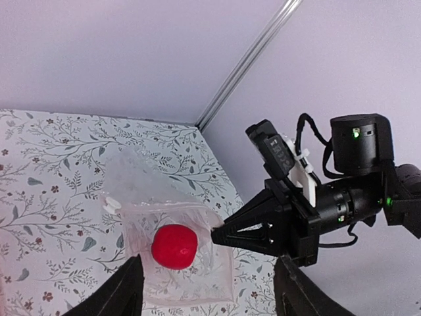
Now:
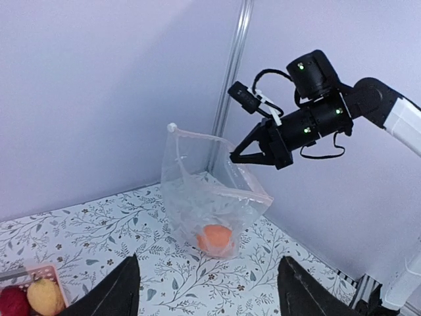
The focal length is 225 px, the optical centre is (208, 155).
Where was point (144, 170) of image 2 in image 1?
[132, 100]
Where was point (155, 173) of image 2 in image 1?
[143, 108]
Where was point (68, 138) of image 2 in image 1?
[62, 30]
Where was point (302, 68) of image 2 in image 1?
moved
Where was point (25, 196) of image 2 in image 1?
out of view
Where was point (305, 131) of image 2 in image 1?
moved
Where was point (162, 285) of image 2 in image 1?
[106, 237]
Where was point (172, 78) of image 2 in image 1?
[204, 11]
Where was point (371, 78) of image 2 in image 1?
moved
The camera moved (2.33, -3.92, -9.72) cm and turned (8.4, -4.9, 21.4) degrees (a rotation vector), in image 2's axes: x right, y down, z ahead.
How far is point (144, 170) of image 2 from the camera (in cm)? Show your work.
Match in image 1: (132, 100)
Lens distortion: too large to triangulate
Depth ~ 73.1 cm
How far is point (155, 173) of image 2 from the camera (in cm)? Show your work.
Match in image 1: (143, 108)
Lens distortion: small
Corrected for the turn = (143, 108) rotated by (-8.4, 4.9, -21.4) degrees = (157, 164)
Shift in y = 164 - 173 = -9 px, too small to triangulate
Depth ~ 77.4 cm
